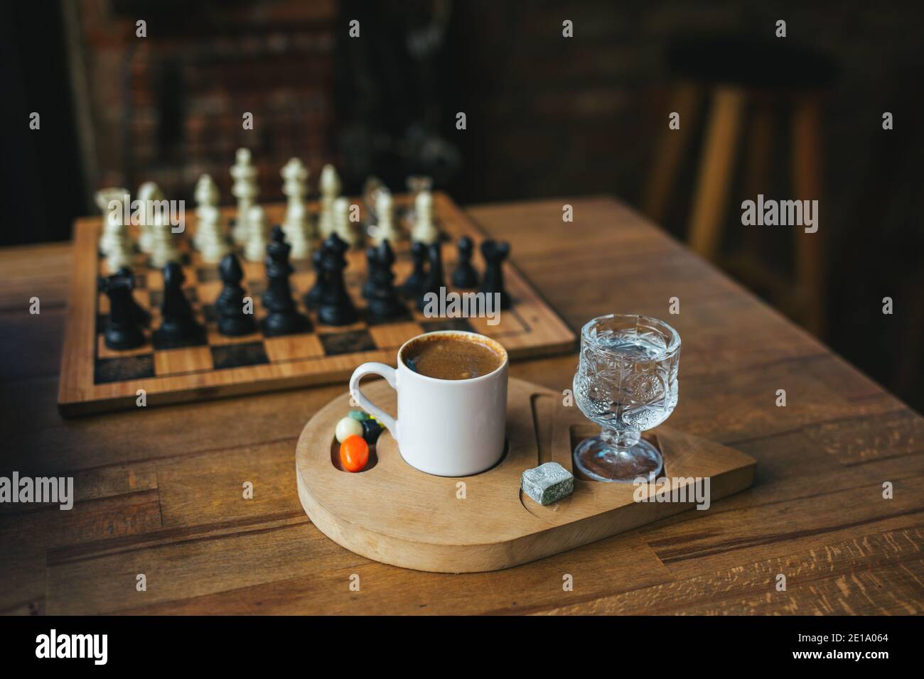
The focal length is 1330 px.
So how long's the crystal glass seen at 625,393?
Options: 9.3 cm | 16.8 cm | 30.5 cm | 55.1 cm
9.3 cm
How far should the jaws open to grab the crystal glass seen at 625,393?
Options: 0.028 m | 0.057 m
0.057 m
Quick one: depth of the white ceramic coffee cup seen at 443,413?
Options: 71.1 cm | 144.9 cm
71.1 cm
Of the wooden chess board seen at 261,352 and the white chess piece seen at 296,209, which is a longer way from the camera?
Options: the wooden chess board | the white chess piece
the white chess piece
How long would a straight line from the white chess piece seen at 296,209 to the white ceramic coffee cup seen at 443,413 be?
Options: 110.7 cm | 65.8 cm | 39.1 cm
39.1 cm
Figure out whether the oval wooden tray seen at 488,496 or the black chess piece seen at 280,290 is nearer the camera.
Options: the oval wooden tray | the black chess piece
the oval wooden tray
